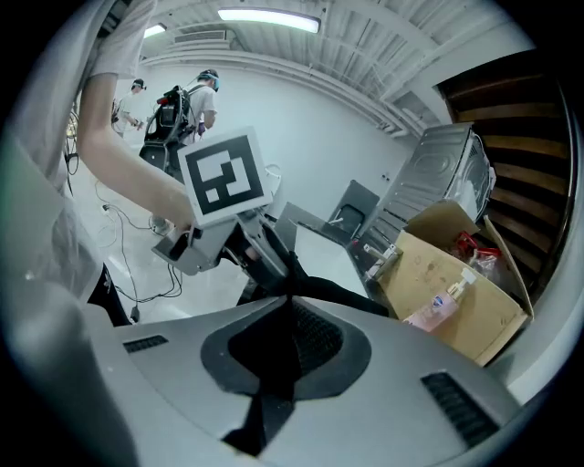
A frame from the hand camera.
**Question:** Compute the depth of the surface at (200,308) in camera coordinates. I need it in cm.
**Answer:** about 85.5 centimetres

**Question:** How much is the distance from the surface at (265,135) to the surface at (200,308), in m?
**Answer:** about 2.567 metres

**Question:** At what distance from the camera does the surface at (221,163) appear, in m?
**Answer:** about 0.090 metres

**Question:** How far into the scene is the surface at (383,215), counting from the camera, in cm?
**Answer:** about 101.1 centimetres

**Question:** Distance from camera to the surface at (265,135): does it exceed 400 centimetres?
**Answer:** no

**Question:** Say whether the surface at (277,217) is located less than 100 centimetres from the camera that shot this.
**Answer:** no

